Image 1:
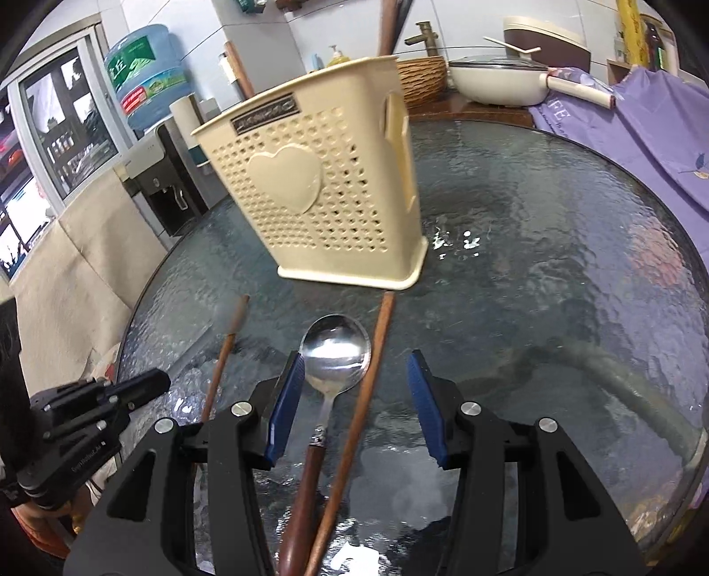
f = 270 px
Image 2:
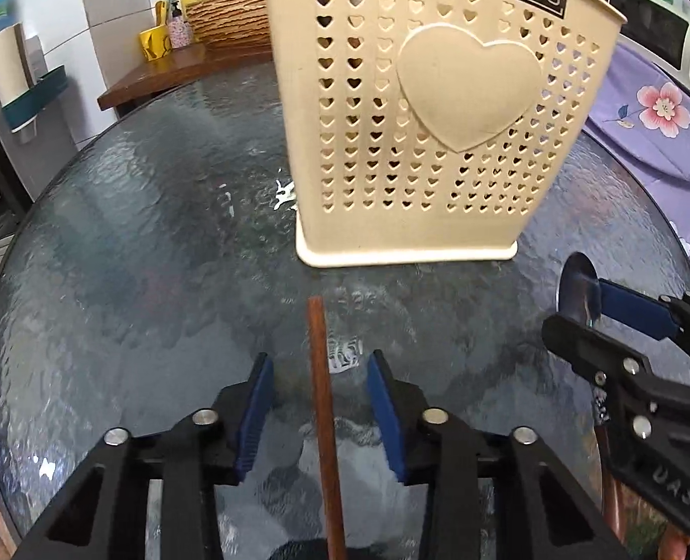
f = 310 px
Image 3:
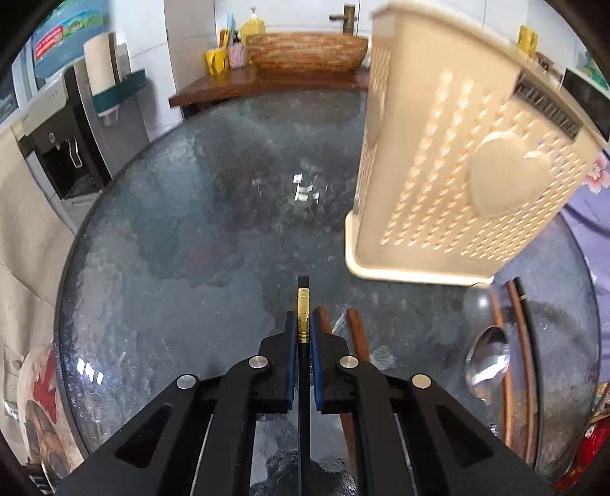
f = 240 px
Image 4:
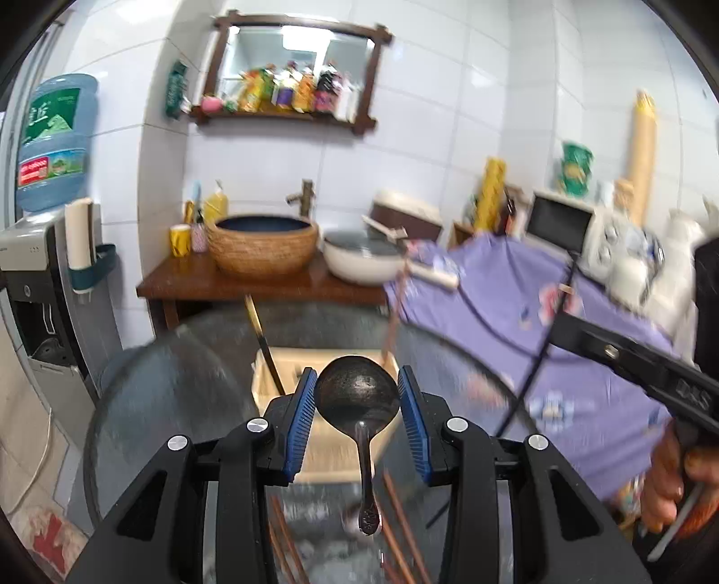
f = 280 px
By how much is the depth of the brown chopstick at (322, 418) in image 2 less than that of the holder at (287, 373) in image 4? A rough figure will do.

6 inches.

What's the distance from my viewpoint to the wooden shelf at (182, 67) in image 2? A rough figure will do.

18 inches.

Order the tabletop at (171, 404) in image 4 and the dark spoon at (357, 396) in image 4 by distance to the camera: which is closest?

The dark spoon.

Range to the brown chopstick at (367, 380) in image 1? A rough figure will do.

6 inches.

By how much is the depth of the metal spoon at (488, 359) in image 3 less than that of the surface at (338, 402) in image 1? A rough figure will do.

2 inches.

